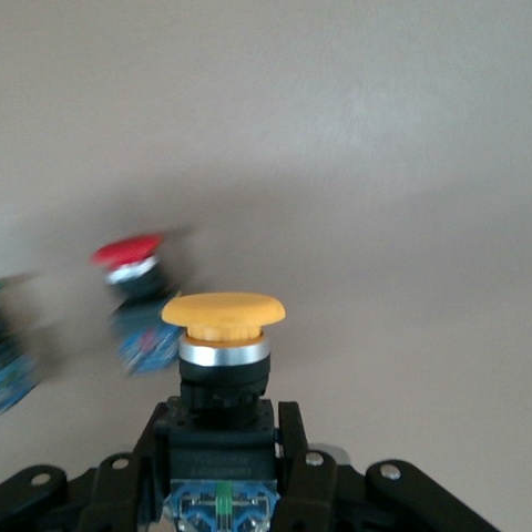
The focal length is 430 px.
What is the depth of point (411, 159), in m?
0.259
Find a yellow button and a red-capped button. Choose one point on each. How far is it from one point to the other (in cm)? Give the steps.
Yellow button: pixel (220, 316), depth ≈ 13.3 cm
Red-capped button: pixel (118, 254), depth ≈ 25.0 cm
Offset across the image ≈ 7.3 cm
Depth offset = 25.0 - 13.3 = 11.7 cm
Straight-line distance = √(offset across the image² + depth offset²) = √(7.3² + 11.7²) = 13.8 cm
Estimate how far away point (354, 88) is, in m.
0.250
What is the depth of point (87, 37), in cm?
24.9
